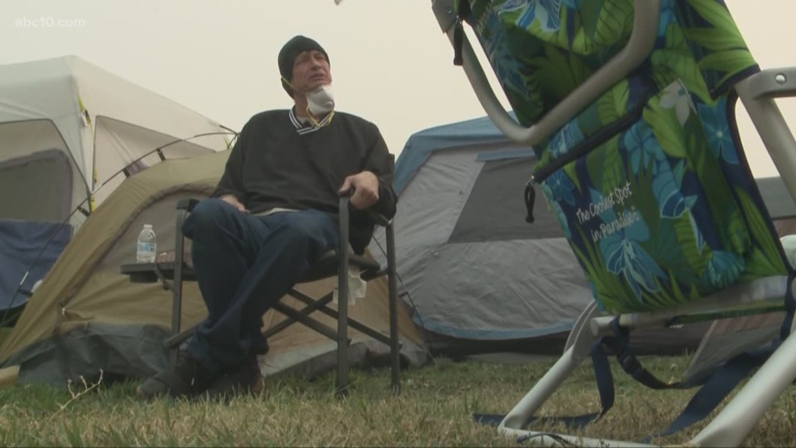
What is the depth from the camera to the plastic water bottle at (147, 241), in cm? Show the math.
Edges: (146, 223), (146, 263)
Actual size parallel to the image plane ≈ 14.3 cm
Size in the image = 263 - 223 = 40 px
Focal length ≈ 980 px
Distance from the camera = focal length · actual size / size in the image = 980 · 14.3 / 40 = 350.4 cm
